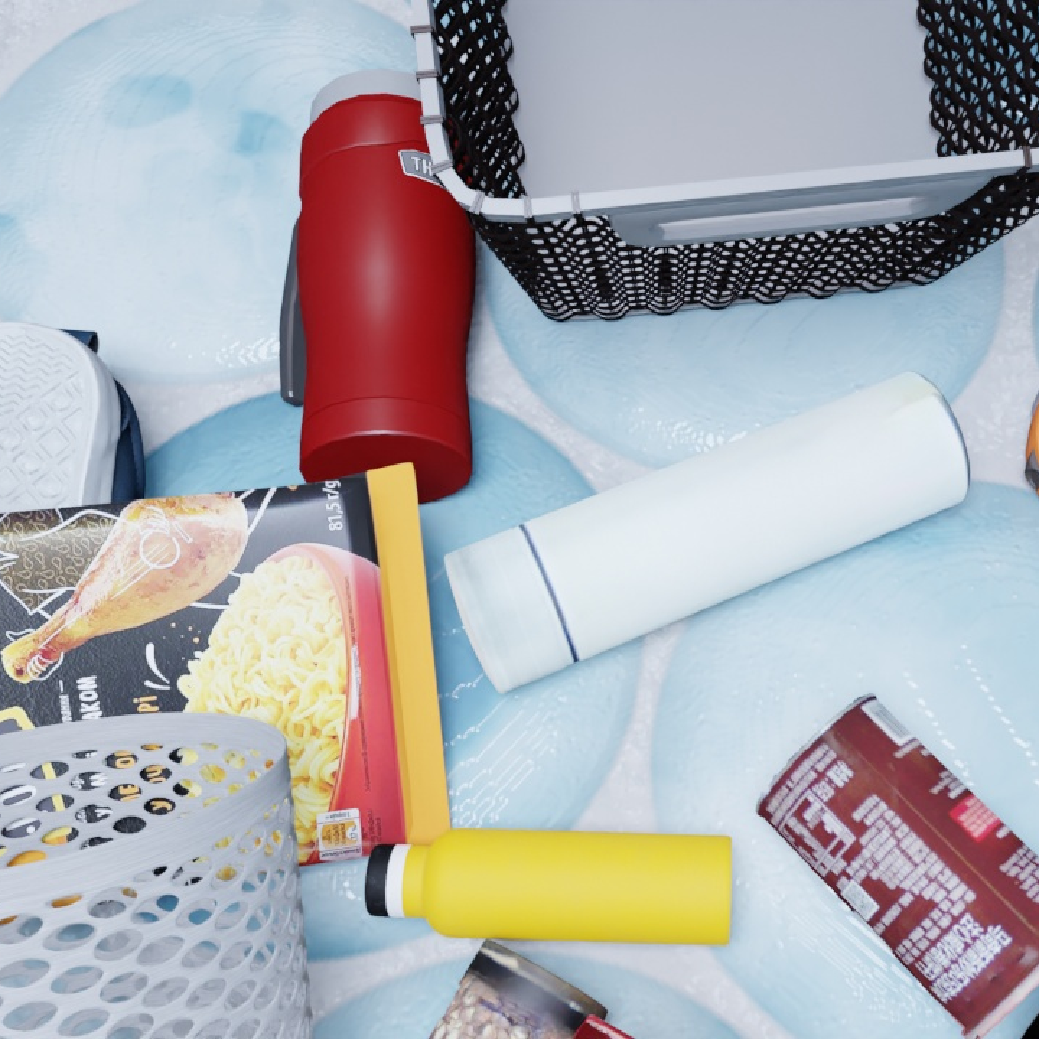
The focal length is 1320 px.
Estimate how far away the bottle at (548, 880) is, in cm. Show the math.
Edges: (365, 880), (731, 889)
Actual span parallel to the image plane ≈ 14.7 cm
Span in pixels = sqrt((731 - 365)^2 + (889 - 880)^2) = 366 px
Depth = focal length * actual span / span in pixels = 1320 * 14.7 / 366 = 53.0 cm
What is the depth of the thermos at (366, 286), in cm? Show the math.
Edges: (382, 69), (377, 467)
Actual span parallel to the image plane ≈ 19.1 cm
Span in pixels = sqrt((382 - 377)^2 + (467 - 69)^2) = 398 px
Depth = focal length * actual span / span in pixels = 1320 * 19.1 / 398 = 63.3 cm
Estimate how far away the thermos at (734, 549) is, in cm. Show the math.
Edges: (463, 628), (959, 430)
Actual span parallel to the image plane ≈ 23.6 cm
Span in pixels = sqrt((959 - 463)^2 + (628 - 430)^2) = 534 px
Depth = focal length * actual span / span in pixels = 1320 * 23.6 / 534 = 58.3 cm
